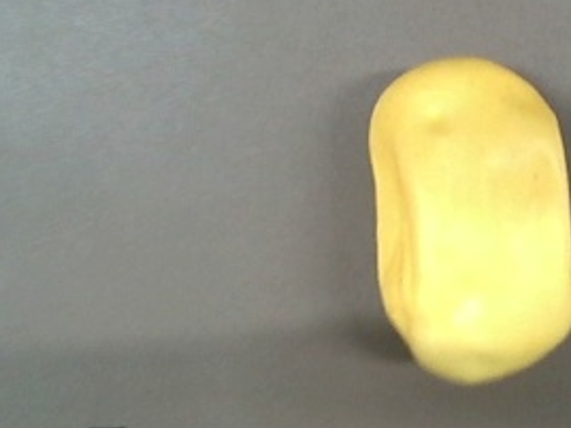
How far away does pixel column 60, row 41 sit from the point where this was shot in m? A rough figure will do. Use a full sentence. From the lens, pixel column 60, row 41 is about 0.26 meters away.
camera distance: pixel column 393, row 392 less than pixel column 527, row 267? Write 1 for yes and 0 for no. 0
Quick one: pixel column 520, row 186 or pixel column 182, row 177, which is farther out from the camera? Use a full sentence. Between pixel column 182, row 177 and pixel column 520, row 186, the object deeper in the scene is pixel column 182, row 177.
